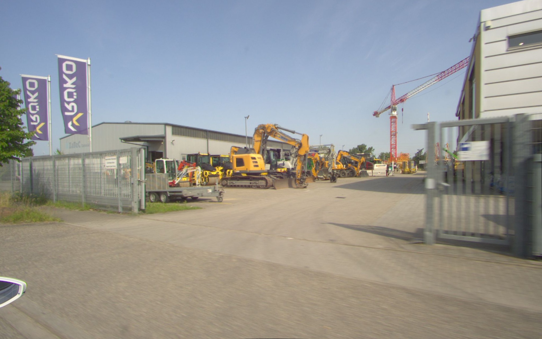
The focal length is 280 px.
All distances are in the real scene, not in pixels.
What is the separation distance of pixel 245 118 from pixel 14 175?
24.9m

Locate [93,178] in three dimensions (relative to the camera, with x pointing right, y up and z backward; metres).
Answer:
(-7.06, -0.13, -10.97)

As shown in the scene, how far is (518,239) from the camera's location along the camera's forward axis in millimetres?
5100

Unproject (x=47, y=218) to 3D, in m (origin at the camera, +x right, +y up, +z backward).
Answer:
(-6.65, -1.24, -8.23)

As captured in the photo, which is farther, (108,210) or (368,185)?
(368,185)

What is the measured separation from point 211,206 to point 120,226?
3834 millimetres

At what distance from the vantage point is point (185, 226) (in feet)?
23.9

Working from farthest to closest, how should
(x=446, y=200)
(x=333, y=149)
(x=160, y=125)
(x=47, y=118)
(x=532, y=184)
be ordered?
(x=160, y=125) → (x=333, y=149) → (x=47, y=118) → (x=446, y=200) → (x=532, y=184)

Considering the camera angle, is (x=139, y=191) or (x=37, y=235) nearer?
(x=37, y=235)

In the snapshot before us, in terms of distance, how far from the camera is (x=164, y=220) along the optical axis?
7.92 meters

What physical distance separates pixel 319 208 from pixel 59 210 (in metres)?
9.61

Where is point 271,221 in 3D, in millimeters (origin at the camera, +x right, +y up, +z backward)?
(-2, -1266, -7829)

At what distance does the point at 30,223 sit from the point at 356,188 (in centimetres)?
1740

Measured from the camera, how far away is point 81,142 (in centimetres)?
5327

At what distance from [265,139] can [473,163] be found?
1745 cm

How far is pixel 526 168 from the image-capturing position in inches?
165

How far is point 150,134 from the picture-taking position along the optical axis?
42.2m

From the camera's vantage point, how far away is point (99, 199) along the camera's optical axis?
34.2ft

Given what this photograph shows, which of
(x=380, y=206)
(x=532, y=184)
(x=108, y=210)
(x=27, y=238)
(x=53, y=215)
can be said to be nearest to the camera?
(x=532, y=184)

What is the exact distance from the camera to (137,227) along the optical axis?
7.24 meters

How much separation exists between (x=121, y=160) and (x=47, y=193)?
250 inches

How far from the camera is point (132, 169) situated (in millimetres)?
9306

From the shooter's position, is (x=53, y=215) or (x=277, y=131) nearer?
(x=53, y=215)
